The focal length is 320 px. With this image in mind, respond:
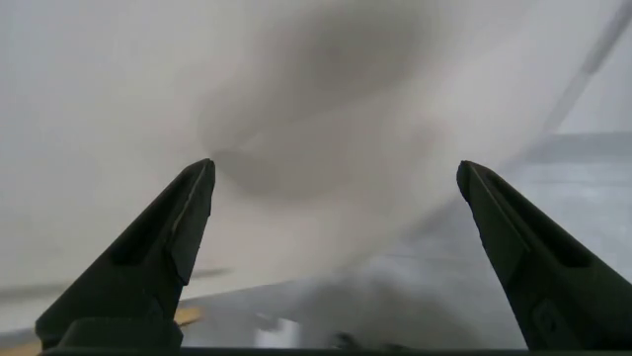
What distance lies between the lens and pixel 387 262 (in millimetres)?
700

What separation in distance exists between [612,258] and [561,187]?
13.5cm

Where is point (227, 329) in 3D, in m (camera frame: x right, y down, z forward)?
(-0.229, 0.404, 0.851)

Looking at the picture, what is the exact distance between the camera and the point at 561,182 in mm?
581

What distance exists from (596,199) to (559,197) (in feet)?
0.172

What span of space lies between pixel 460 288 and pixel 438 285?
0.040 metres

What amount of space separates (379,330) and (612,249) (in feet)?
1.437

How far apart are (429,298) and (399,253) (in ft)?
0.338

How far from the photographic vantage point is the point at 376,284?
703mm

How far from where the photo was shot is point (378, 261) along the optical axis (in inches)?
27.88

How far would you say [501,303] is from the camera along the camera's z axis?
592 millimetres

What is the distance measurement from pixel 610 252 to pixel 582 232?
4.7cm

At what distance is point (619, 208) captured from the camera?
0.538 m

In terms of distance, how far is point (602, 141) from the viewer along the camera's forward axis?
1.854ft

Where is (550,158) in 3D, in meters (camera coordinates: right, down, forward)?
(0.438, -0.033, 0.595)

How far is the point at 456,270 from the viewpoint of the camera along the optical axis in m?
0.635

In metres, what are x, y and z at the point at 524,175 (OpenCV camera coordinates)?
(0.399, -0.002, 0.610)

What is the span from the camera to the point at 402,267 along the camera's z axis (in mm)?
684
